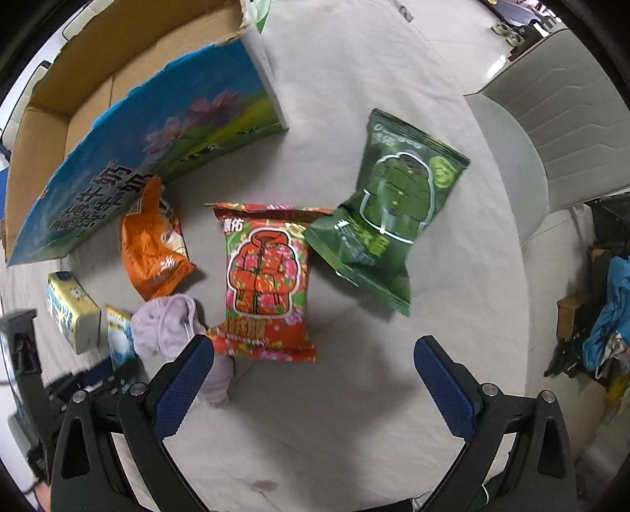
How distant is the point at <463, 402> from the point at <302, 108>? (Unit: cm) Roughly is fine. Somewhere around 20 cm.
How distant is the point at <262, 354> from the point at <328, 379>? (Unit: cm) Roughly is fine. Somewhere around 6 cm.
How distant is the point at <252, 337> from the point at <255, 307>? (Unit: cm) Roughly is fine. Somewhere around 2 cm.
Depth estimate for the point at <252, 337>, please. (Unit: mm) It's roughly 144 mm from the lens.
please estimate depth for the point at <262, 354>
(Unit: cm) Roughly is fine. I'd estimate 15 cm.
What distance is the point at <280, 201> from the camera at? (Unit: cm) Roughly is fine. I'd estimate 16 cm.
